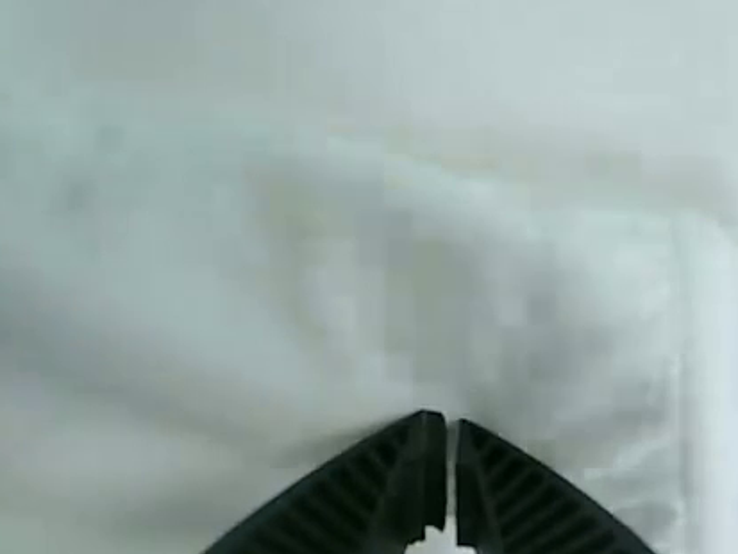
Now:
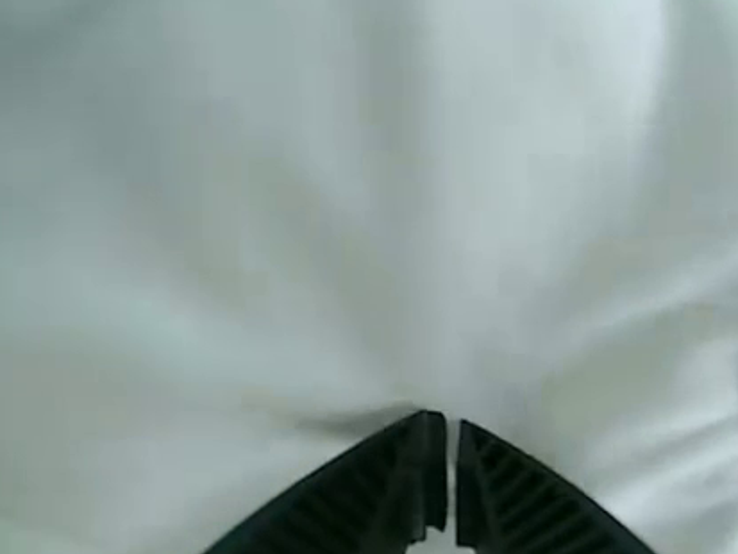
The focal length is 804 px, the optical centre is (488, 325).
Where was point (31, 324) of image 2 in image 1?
out of view
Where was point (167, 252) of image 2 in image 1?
[115, 477]
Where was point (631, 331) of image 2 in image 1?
hidden
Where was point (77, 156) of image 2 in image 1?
[33, 404]
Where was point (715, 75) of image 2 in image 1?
[565, 263]
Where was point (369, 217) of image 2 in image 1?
[290, 419]
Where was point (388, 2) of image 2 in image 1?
[286, 243]
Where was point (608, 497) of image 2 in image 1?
out of view
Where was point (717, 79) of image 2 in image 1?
[567, 265]
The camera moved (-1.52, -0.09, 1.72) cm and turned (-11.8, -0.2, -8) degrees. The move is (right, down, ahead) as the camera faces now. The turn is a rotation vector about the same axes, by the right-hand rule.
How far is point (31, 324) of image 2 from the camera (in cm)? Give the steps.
Same point in image 1: out of view, so can't triangulate
Estimated depth ≈ 12.3 cm
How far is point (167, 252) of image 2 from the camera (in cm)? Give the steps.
Same point in image 1: (115, 477)
Lens distortion: small
With the camera's turn undone = (115, 477) rotated by (11.8, 0.2, 8) degrees = (117, 258)
Disparity in x = 117 − 167 = -50 px
Pixels from centre = 117 − 488 = -371 px
Depth = (focal length × move right − pixels from centre × move ahead) ÷ disparity = (804 × (-1.52) − (-371) × 1.72) ÷ (-50) = (-1222.08 − (-638.12)) ÷ (-50) = -583.96 ÷ (-50) = 11.7 cm
